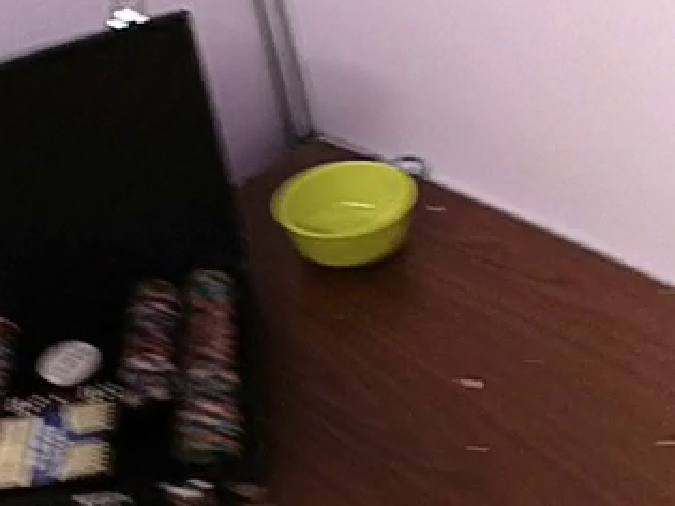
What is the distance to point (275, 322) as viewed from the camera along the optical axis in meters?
0.564

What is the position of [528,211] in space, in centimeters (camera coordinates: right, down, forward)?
(17.0, -3.7, 63.5)

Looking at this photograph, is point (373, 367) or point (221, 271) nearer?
point (373, 367)

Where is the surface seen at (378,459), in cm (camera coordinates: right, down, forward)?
(2.7, 12.9, 44.4)

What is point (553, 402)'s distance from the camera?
1.501ft

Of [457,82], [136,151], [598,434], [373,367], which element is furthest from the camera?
[457,82]

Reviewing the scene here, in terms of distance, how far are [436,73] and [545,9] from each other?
0.481 feet

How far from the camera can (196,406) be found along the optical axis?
0.444 metres

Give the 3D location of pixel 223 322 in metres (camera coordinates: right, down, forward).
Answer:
(-0.081, 0.050, 0.515)

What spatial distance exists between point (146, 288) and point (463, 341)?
0.245 meters

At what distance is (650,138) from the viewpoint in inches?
19.68

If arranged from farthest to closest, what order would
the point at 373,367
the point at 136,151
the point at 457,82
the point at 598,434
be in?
1. the point at 457,82
2. the point at 136,151
3. the point at 373,367
4. the point at 598,434

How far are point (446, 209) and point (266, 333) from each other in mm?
205

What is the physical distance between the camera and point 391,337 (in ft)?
1.743

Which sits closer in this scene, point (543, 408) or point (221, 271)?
point (543, 408)

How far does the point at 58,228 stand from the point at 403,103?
0.345 metres

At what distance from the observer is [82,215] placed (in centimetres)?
56.6

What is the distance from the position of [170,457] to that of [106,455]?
44mm

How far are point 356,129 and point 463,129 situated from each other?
160mm

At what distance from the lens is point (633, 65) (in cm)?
48.2

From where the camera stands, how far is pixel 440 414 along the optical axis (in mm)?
465

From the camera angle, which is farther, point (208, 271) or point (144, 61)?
point (208, 271)

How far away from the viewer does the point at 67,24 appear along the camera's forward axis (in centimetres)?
62.9
